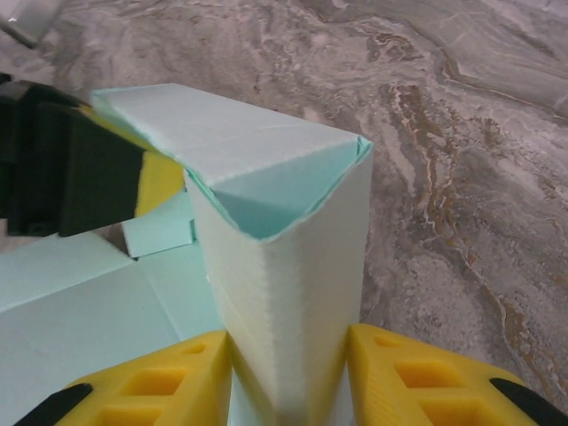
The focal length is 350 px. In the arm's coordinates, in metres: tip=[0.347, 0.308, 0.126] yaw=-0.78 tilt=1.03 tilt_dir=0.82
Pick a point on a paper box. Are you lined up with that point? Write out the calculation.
Paper box: at (284, 266)
Going straight down, the gripper lands at: (289, 344)
Gap right in the picture ≈ 0.001 m
Gap up in the picture ≈ 0.006 m
Picture right, in the arm's axes = (cos(yaw), sin(yaw)) = (cos(-0.78), sin(-0.78)) = (0.711, -0.703)
Picture up, in the arm's axes = (-sin(yaw), cos(yaw)) = (0.703, 0.711)
Move = gap right × picture right + gap up × picture up = 0.001 × (0.711, -0.703) + 0.006 × (0.703, 0.711) = (0.005, 0.004) m
New position = tip + move = (0.347, 0.308) + (0.005, 0.004) = (0.352, 0.312) m
Length of the move = √(0.005² + 0.004²) = 0.006 m
Lined up (within 0.02 m)? 0.006 < 0.02, so yes
